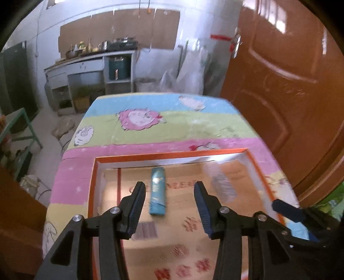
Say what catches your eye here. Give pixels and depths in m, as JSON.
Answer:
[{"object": "blue tube", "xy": [158, 192], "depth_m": 0.186}]

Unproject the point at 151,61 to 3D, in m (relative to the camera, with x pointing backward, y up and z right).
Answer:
(-1.501, 1.213, -0.263)

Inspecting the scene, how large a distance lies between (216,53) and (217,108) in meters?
1.37

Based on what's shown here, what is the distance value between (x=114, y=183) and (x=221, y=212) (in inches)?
7.03

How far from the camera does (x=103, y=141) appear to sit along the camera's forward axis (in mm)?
265

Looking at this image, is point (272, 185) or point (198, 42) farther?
point (198, 42)

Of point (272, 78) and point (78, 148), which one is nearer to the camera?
point (78, 148)

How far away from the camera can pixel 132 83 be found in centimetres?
135.7

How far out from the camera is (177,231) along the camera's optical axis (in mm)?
158

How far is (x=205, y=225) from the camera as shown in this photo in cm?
7.7

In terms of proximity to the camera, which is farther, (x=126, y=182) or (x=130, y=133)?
(x=130, y=133)

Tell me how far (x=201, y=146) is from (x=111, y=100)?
33.7 centimetres

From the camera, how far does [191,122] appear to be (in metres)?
0.35

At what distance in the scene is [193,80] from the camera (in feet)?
3.88

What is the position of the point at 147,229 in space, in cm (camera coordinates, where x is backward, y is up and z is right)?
(-15.6, -10.7, -3.2)

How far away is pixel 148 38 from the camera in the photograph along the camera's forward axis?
50.26 inches

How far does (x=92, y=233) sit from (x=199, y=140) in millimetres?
275

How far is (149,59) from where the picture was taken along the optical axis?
4.821ft
